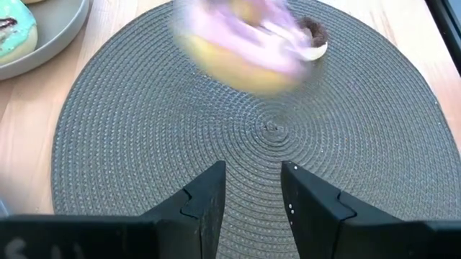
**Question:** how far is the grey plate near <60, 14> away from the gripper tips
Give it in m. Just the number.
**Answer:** 0.260

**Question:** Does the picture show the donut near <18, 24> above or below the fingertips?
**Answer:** above

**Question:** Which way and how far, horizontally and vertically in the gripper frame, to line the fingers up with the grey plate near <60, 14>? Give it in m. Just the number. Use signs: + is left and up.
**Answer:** (0.184, 0.087)

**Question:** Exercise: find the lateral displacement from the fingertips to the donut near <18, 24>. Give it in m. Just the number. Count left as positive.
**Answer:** 0.193

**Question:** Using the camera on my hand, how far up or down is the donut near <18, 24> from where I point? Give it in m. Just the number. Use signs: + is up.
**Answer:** 0.075

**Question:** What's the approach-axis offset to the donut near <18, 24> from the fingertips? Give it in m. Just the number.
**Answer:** 0.119

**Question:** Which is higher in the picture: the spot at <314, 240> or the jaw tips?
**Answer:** the jaw tips

